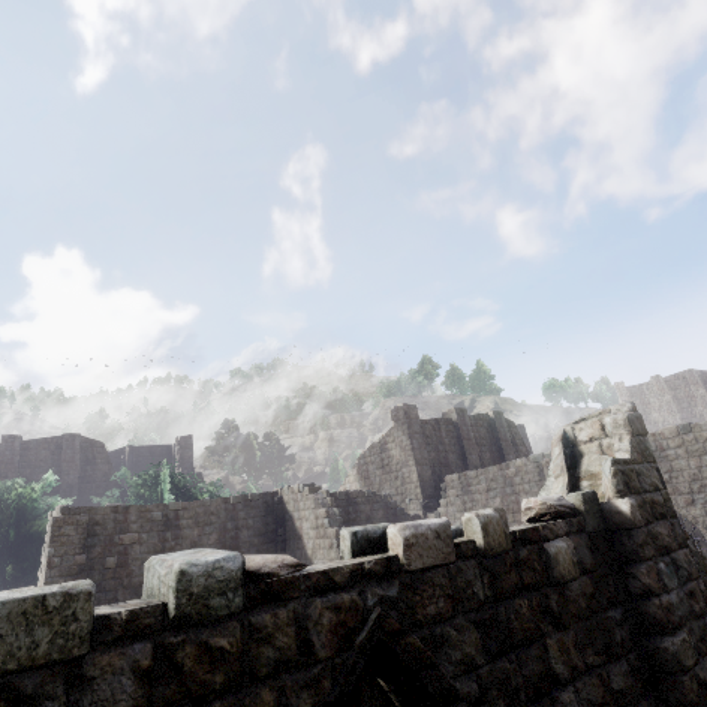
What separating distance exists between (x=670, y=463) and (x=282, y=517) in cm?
1704

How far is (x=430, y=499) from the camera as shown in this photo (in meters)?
30.6

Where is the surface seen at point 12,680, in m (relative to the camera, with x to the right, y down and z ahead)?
(-1.78, 1.70, 2.48)

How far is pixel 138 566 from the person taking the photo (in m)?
20.1

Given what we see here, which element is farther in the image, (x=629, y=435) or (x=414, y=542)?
(x=629, y=435)

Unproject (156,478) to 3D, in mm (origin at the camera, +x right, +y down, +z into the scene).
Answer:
(-14339, 9057, 34356)

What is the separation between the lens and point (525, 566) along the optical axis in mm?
5106

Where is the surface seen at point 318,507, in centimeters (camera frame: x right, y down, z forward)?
(-166, 688, 2183)

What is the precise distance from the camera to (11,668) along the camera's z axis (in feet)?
7.98

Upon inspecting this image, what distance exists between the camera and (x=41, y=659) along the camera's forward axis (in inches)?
99.0

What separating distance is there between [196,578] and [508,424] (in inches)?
1513

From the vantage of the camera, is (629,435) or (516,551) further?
(629,435)

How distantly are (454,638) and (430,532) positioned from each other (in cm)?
87

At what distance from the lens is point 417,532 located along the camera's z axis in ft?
14.0

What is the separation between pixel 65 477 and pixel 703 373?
82713mm

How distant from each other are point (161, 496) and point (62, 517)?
15235 millimetres

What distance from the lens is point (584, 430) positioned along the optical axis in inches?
301

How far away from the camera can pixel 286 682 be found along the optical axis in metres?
3.32

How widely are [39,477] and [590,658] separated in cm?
4293

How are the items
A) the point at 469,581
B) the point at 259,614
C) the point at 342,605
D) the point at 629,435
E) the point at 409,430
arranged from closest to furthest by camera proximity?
1. the point at 259,614
2. the point at 342,605
3. the point at 469,581
4. the point at 629,435
5. the point at 409,430

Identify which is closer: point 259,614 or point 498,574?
point 259,614

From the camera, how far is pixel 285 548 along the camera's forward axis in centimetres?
2389

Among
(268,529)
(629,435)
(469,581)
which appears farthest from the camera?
(268,529)
